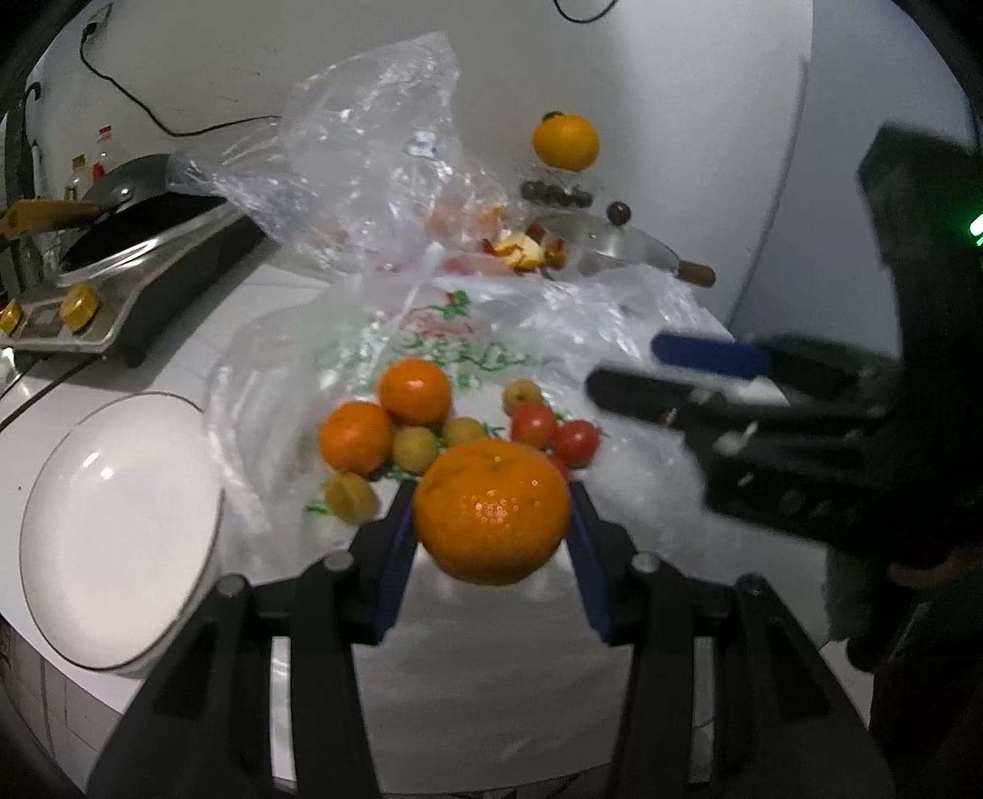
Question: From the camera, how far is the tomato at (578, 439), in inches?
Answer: 8.3 inches

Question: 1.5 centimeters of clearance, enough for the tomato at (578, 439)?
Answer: no

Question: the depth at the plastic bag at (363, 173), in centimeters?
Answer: 29.0 centimeters

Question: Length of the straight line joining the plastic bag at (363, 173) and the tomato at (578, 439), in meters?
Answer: 0.295 meters

